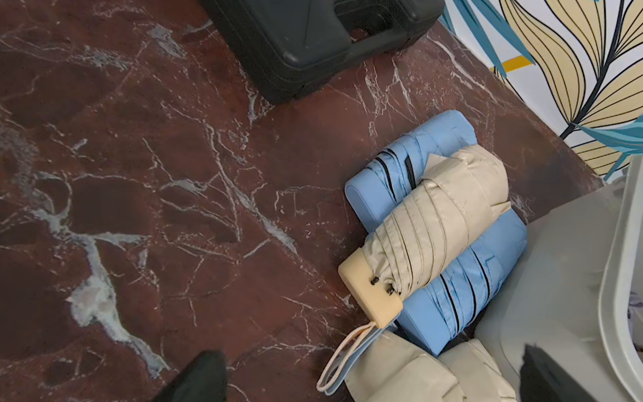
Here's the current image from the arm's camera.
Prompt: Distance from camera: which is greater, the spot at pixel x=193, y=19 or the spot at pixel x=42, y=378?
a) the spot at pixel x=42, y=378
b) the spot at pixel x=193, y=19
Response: b)

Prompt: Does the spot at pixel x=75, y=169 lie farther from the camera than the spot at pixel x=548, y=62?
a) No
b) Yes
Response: a)

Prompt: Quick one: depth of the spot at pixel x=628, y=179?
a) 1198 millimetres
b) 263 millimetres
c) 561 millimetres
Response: b)

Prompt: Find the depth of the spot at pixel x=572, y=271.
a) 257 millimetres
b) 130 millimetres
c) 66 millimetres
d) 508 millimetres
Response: a)

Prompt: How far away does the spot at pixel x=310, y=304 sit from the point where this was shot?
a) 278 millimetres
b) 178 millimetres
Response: a)

